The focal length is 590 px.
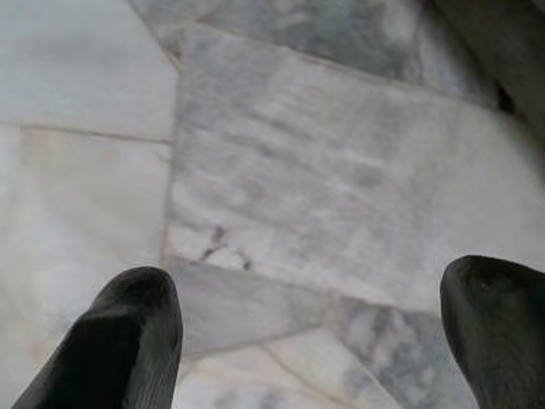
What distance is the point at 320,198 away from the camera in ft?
2.309

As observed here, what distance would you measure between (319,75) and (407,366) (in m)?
0.369

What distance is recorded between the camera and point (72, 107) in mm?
660

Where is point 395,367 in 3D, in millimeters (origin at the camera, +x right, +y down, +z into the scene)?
(144, 194, 682)

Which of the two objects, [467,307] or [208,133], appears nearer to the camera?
[467,307]

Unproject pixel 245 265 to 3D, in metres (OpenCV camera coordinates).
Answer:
(-0.031, 0.071, 0.664)

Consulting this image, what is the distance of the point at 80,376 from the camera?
0.063 m

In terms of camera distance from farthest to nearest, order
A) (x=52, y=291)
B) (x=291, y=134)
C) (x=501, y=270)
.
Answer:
(x=291, y=134) → (x=52, y=291) → (x=501, y=270)

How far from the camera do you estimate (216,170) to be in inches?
26.63

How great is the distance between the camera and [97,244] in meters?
0.630

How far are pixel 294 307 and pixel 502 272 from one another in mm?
592

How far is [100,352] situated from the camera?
2.63 inches

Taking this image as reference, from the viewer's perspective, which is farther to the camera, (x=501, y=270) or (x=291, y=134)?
(x=291, y=134)

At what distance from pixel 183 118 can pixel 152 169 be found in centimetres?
7.2

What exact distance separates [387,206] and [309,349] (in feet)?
0.659

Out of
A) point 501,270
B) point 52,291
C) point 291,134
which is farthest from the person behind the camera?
point 291,134

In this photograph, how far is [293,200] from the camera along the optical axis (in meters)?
0.693

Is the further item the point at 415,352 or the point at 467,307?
the point at 415,352

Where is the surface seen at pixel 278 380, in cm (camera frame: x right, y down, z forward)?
(0.7, 20.0, 64.7)

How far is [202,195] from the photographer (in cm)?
66.7

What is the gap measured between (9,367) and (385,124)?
1.711 ft

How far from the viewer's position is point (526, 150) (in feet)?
2.693

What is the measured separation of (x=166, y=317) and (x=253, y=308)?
0.581m
